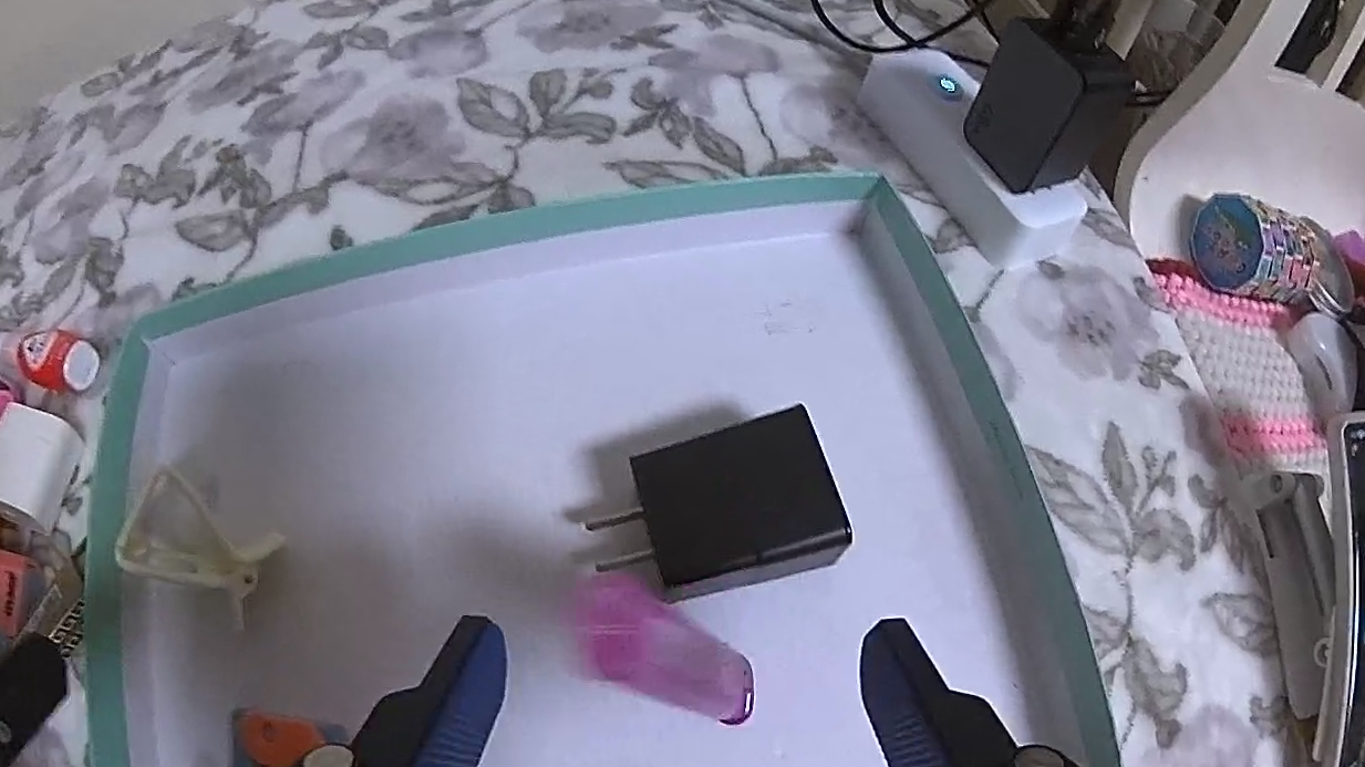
(1) After rotating the image 180 degrees, would the black charger located at (1017, 134) be shown lower than the cream clip located at (184, 538)?
Solution: yes
(2) Counting pixel columns from the left edge, does the cream clip located at (184, 538) come before the middle column?
Solution: yes
(3) In a vertically flipped version of this photo, is the black charger located at (1017, 134) on the left or right?
Solution: right
(4) Viewed in portrait after an anticlockwise quarter-turn, does the black charger located at (1017, 134) lie toward the top or bottom?
Solution: top
(5) If some code reports x(the pink tube located at (664, 646)) > x(the cream clip located at (184, 538)) for this photo, which way across the image, right or left, does its x-axis run?
Solution: right
(6) If the photo is trimmed a little at a time from the top, which of the black charger located at (1017, 134) or the cream clip located at (184, 538) gets cut off first?
Solution: the black charger
